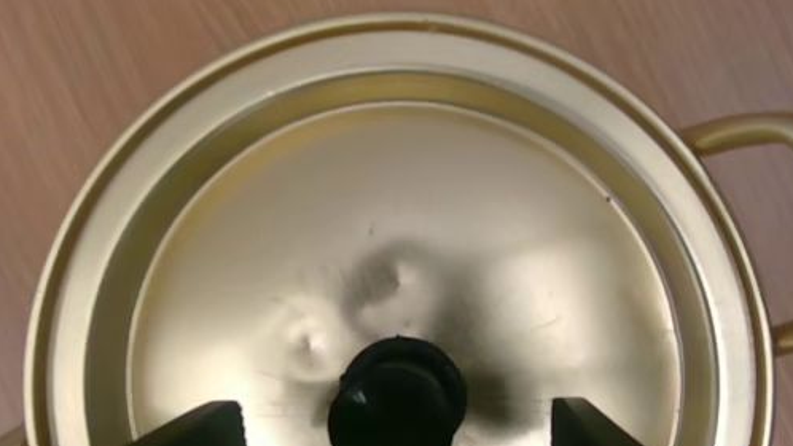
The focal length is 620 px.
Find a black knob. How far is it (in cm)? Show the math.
Position in the image: (400, 410)
Endpoints: (340, 389), (453, 436)
Apparent span = sqrt((453 - 340)^2 + (436 - 389)^2) = 122 px
Real span ≈ 2.4 cm
Depth = focal length * real span / apparent span = 620 * 2.4 / 122 = 12.2 cm
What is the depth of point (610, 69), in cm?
20.7
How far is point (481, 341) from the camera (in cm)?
14.6
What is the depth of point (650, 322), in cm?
14.6
